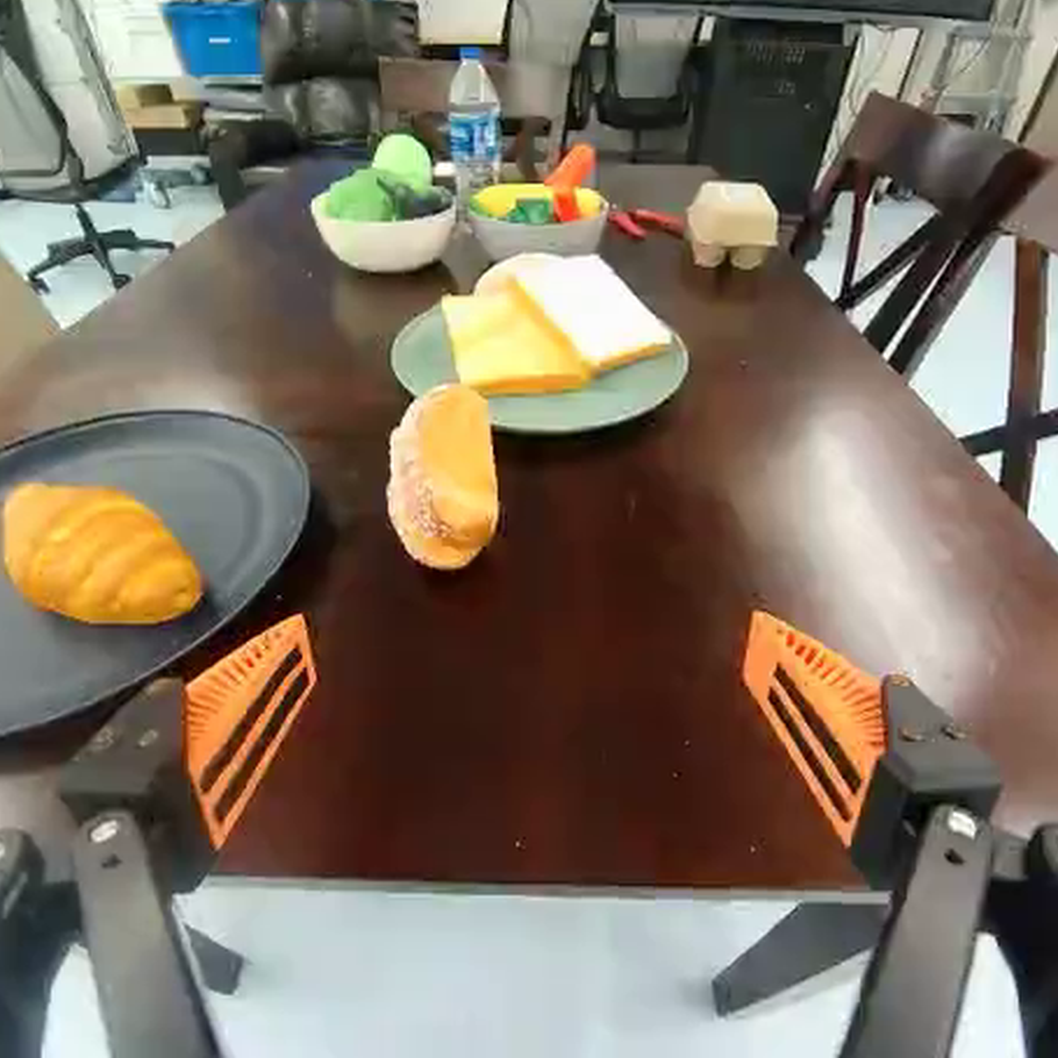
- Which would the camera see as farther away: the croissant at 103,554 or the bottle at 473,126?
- In terms of distance to the camera, between the croissant at 103,554 and the bottle at 473,126 the larger belongs to the bottle.
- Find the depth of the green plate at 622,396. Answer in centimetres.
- Relative to the camera, the green plate at 622,396 sits at a depth of 44.8 centimeters.
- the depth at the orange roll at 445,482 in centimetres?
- From where the picture was taken, the orange roll at 445,482 is about 29.5 centimeters away.
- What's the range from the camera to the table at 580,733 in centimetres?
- The z-distance from the camera to the table at 580,733 is 25.3 centimeters.
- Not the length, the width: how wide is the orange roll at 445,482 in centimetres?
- To fit around the orange roll at 445,482, the fingers should spread 5.9 centimeters.
